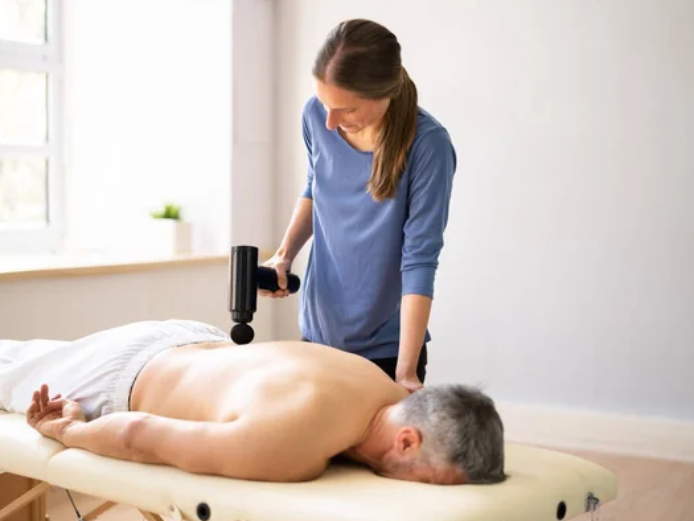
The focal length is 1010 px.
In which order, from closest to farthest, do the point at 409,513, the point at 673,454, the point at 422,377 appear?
the point at 409,513 < the point at 422,377 < the point at 673,454

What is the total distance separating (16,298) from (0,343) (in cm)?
71

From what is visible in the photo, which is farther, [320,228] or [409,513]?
[320,228]

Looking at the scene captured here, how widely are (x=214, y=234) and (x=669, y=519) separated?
2.09 meters

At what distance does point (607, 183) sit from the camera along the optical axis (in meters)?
3.85

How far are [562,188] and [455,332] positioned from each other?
2.40ft

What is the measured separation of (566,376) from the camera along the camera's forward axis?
12.9 ft

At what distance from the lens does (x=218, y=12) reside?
4.11 m

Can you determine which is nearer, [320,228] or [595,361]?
[320,228]

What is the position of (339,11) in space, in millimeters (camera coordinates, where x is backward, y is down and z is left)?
(-4281, -1060, 34)

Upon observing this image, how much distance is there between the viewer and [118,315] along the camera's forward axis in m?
3.51

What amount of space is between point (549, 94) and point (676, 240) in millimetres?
735

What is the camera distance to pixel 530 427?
4.00 meters

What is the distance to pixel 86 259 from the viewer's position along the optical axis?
3686mm

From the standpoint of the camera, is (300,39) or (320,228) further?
(300,39)

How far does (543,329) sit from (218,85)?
1643 mm

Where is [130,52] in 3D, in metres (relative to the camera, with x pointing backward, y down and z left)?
(-4.22, -0.88, 0.91)

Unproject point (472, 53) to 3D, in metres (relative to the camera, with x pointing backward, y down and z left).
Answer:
(-4.05, -0.83, -0.50)

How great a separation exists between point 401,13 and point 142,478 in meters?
2.91

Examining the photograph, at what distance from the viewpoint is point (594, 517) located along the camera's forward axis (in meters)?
1.85

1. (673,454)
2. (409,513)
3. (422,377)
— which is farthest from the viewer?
(673,454)

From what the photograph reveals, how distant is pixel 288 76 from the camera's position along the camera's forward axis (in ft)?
14.5

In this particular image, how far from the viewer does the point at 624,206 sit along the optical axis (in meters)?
3.82
